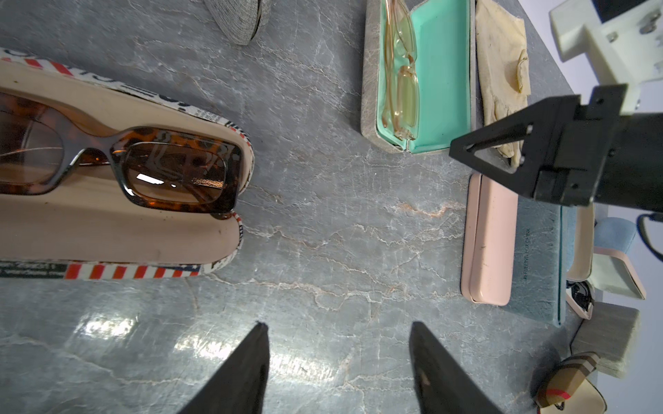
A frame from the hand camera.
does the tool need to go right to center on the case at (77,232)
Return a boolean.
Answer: false
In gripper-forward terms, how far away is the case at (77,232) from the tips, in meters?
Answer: 0.042 meters
